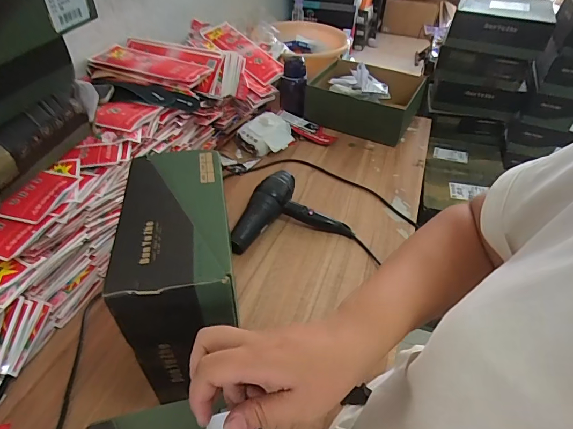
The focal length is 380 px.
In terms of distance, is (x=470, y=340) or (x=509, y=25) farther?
(x=509, y=25)

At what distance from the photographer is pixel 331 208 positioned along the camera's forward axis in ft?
3.156

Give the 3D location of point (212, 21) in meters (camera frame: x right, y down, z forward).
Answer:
(-0.272, -0.706, 1.381)

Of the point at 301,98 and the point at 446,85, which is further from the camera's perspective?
the point at 446,85

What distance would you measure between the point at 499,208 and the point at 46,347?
29.27 inches

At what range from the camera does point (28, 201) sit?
63.2 centimetres

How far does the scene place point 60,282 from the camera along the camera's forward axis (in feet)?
2.239

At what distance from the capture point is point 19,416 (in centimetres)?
58.8

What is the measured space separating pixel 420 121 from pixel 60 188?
1091 millimetres

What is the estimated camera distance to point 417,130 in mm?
1243

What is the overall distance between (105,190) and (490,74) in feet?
4.761

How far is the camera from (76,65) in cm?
97.6

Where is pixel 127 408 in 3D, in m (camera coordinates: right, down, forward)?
(-0.249, 0.306, 0.593)

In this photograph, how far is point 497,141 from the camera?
1.597m

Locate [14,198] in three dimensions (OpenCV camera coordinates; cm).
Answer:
(-45.6, -2.7, 63.3)

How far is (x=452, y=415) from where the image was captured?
8.02 inches

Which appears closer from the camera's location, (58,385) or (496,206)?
(496,206)

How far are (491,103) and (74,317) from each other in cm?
162.7

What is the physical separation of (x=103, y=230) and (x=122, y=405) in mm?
328

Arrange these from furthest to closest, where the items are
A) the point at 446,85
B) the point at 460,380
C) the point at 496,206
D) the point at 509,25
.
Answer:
the point at 446,85
the point at 509,25
the point at 496,206
the point at 460,380

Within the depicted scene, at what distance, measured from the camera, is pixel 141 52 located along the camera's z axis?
3.352 ft

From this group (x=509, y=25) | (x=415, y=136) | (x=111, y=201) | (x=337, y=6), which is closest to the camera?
(x=111, y=201)

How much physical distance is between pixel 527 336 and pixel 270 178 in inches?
29.20
